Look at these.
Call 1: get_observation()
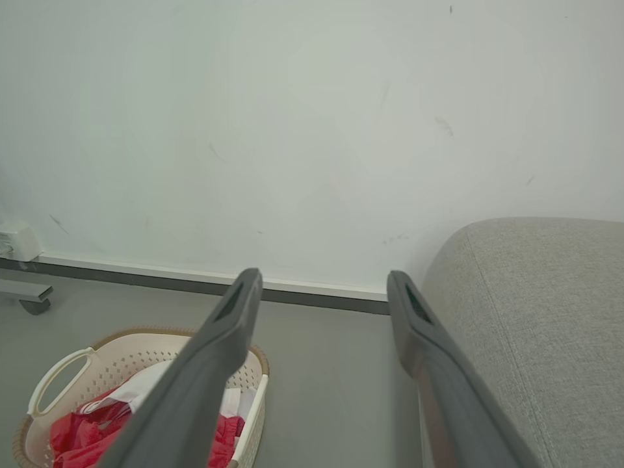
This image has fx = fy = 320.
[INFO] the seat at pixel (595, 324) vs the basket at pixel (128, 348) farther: The basket
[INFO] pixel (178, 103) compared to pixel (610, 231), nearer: Pixel (610, 231)
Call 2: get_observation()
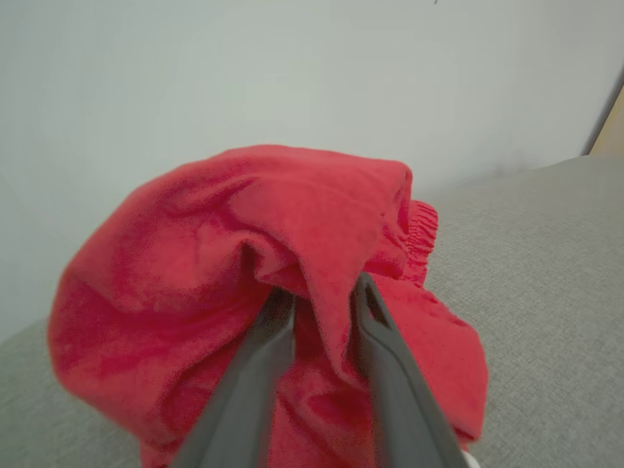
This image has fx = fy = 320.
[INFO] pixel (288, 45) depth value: 30 cm
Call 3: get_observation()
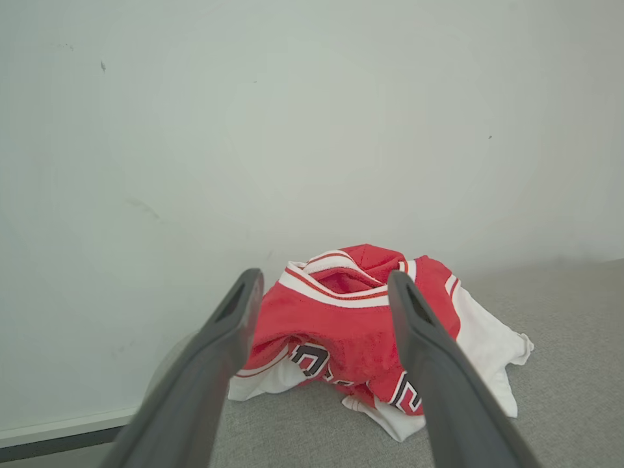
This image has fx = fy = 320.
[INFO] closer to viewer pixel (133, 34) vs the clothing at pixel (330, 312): The clothing at pixel (330, 312)
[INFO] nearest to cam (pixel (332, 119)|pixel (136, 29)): Pixel (136, 29)
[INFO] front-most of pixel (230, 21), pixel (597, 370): Pixel (597, 370)
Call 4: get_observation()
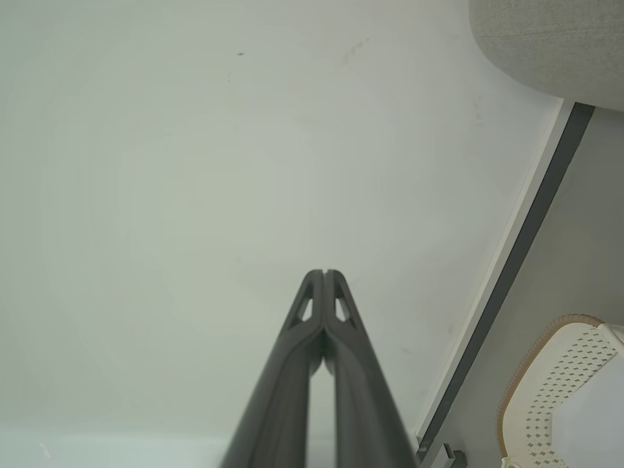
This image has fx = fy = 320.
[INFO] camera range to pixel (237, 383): 83 cm
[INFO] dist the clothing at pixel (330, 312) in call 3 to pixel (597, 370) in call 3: 27 cm
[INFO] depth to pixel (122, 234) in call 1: 80 cm
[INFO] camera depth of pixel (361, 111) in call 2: 38 cm
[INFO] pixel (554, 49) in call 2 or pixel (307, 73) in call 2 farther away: Pixel (554, 49) in call 2
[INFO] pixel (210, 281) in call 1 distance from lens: 80 cm
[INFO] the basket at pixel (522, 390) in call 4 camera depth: 46 cm
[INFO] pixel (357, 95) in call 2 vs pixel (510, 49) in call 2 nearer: Pixel (357, 95) in call 2
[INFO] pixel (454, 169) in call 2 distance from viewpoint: 52 cm
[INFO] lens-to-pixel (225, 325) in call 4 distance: 73 cm
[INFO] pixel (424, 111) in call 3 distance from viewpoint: 46 cm
